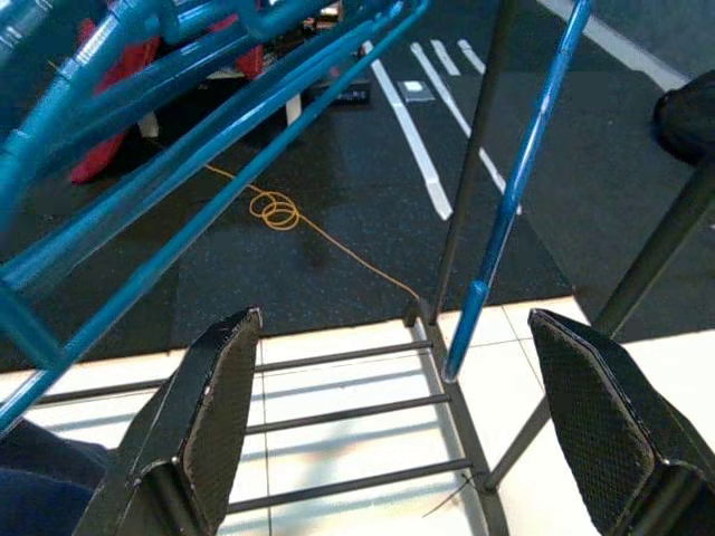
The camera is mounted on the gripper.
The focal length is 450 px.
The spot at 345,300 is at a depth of 1012 millimetres.
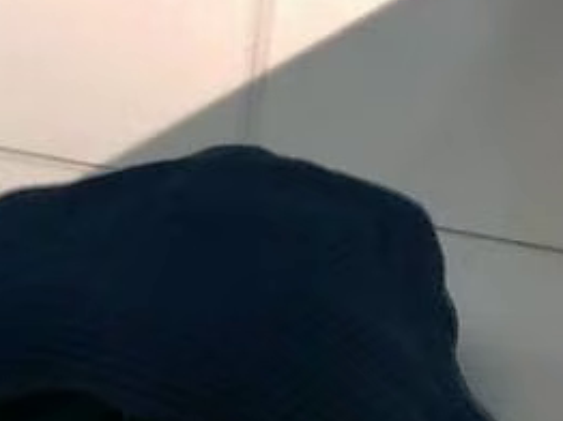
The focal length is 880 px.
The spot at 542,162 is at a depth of 924 millimetres.
